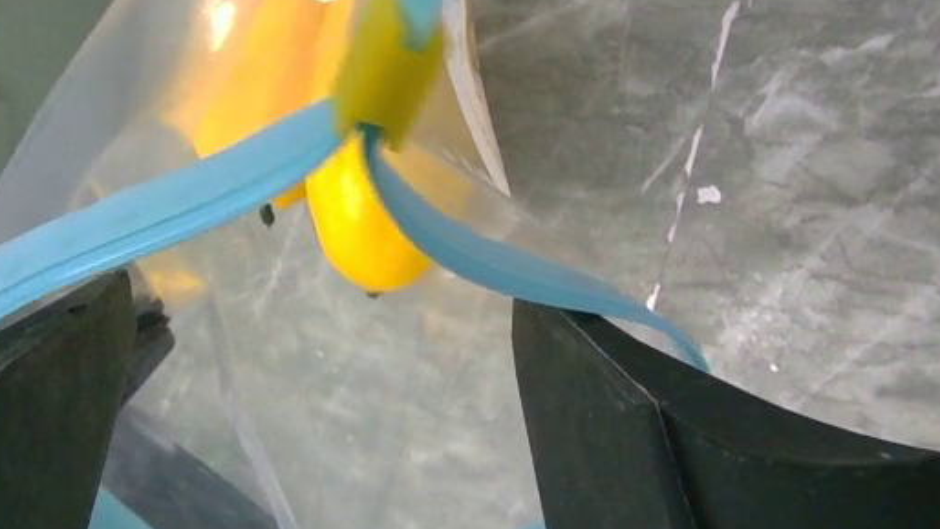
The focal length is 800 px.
Lateral alignment with the zipper seen at (134, 218): which direction should the gripper move?
(a) right (b) left
Answer: (b) left
quick depth q: does the bag seen at (333, 365) need to go farther from the cam or closer to the cam to get to the zipper seen at (134, 218)?
(a) closer (b) farther
Answer: (a) closer
In the image, should the zipper seen at (134, 218) move up or down to reach the bag seen at (333, 365)?
(a) up (b) down
Answer: (b) down
in this photo, which way does the bag seen at (333, 365) have to slide to end up at the zipper seen at (134, 218): right or left?
(a) right (b) left
Answer: (b) left
